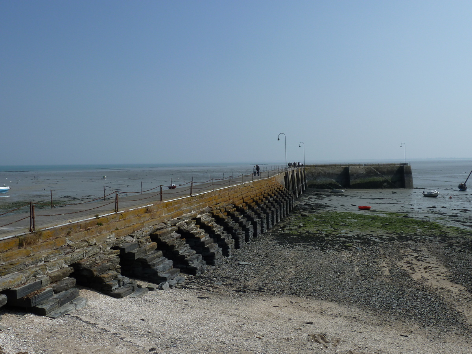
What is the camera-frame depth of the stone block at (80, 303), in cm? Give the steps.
Opposite edges: (74, 305), (87, 299)
Physical size parallel to the image plane ~ 33.6 cm
Size in the image = sqrt((87 - 74)**2 + (305 - 299)**2) = 14 px
Focal length ~ 330 px
Distance from the camera = focal length * physical size / size in the image = 330 * 33.6 / 14 = 792.0 cm
